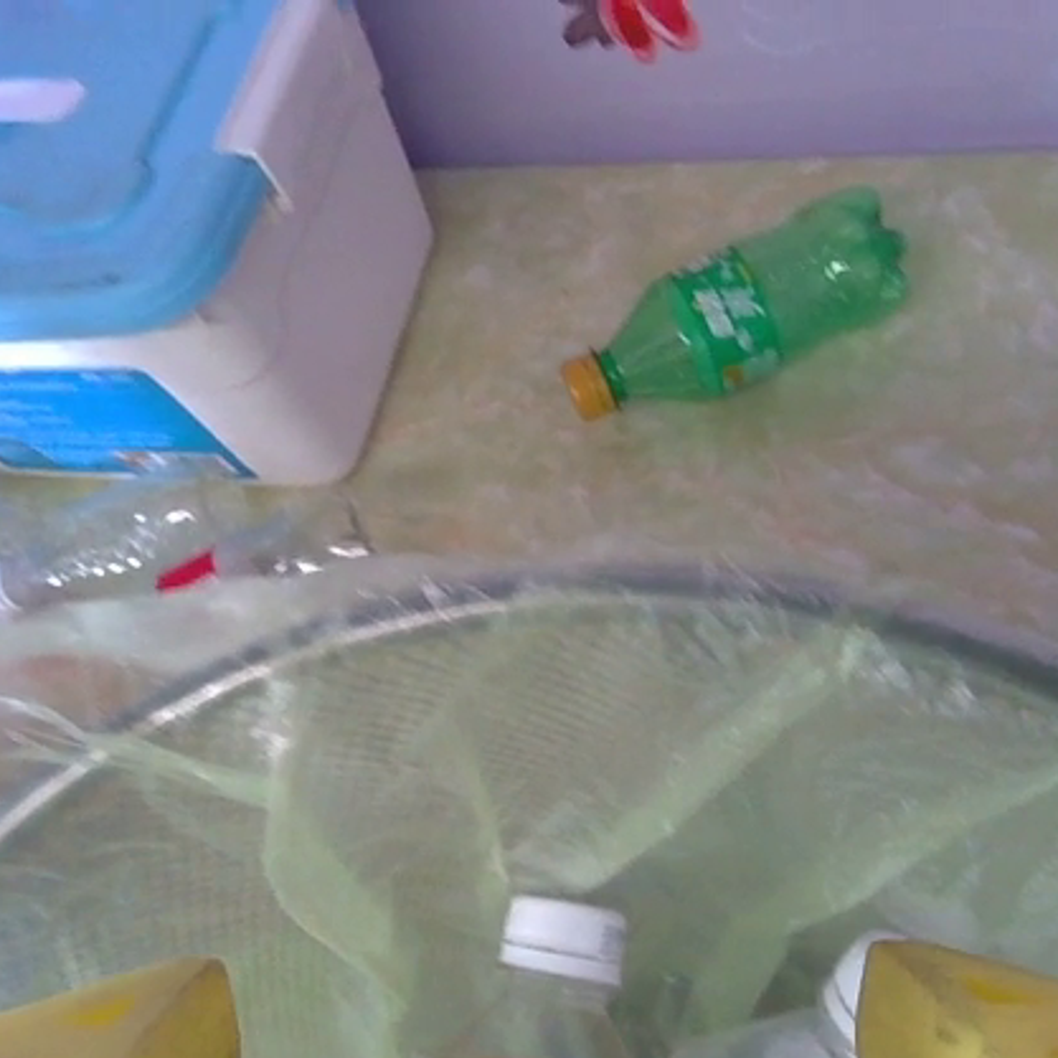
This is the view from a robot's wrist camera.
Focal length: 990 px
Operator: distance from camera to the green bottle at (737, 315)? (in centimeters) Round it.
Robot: 43 centimeters
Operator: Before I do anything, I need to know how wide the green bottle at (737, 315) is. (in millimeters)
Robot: 57 millimeters
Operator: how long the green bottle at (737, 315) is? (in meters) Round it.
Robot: 0.16 meters
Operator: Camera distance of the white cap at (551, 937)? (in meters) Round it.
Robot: 0.23 meters
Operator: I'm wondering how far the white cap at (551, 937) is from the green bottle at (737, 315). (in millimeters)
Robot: 299 millimeters
